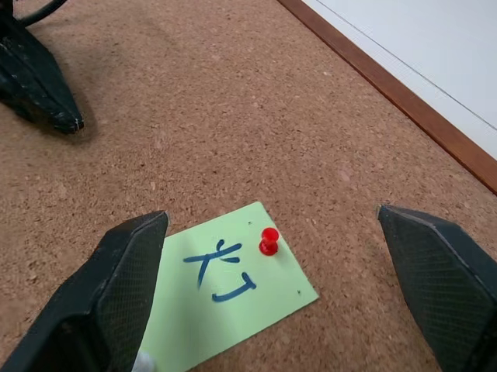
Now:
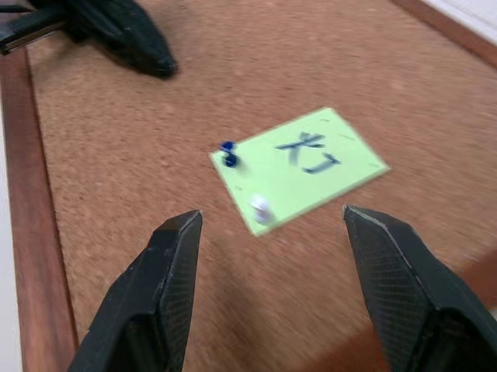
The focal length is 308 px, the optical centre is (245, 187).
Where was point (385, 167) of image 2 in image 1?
[314, 295]
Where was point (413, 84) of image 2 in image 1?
[362, 173]
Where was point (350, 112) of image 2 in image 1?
[283, 210]
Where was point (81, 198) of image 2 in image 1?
out of view
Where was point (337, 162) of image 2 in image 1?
[254, 286]
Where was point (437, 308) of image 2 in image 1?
on the gripper
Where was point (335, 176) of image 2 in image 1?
[249, 307]
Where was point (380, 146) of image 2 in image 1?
[312, 262]
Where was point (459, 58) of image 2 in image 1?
[417, 142]
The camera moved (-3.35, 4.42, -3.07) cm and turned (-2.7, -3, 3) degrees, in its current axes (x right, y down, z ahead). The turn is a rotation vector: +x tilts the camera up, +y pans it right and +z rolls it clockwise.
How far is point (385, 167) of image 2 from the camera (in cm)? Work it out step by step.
Same point in image 1: (314, 295)
Lens distortion: small
Corrected for the turn = (314, 295) rotated by (2.7, 3, -3) degrees = (335, 276)
Parallax in y = 276 - 167 = 109 px
Pixels from centre = 276 - 187 = 89 px
Depth = (focal length * move down - pixels from centre * move ahead) / parallax = (308 * 4.42 - 89 * (-3.07)) / 109 = (1361.36 - (-273.23)) / 109 = 1634.59 / 109 = 15.0 cm
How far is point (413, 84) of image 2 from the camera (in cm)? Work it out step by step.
Same point in image 1: (362, 173)
Lens distortion: small
Corrected for the turn = (362, 173) rotated by (2.7, 3, -3) degrees = (380, 151)
Parallax in y = 151 - 84 = 67 px
Pixels from centre = 151 - 187 = -36 px
Depth = (focal length * move down - pixels from centre * move ahead) / parallax = (308 * 4.42 - (-36) * (-3.07)) / 67 = (1361.36 - 110.52) / 67 = 1250.84 / 67 = 18.7 cm
